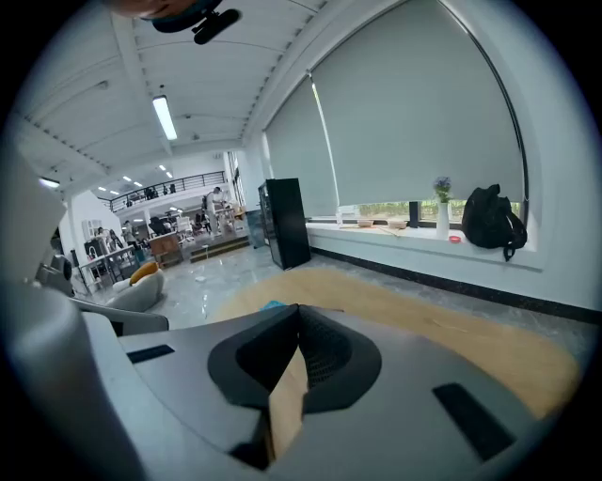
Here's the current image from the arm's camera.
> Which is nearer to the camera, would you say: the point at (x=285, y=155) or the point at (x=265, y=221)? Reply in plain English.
The point at (x=265, y=221) is nearer the lens.
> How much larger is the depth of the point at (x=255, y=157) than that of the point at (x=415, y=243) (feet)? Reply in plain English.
Just about 6.8 feet.
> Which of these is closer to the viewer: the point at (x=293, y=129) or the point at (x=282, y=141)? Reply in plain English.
It's the point at (x=293, y=129).
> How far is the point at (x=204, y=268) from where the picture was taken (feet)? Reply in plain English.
Looks like 7.1 feet.
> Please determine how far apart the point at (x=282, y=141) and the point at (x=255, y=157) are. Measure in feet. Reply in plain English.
Roughly 3.3 feet.
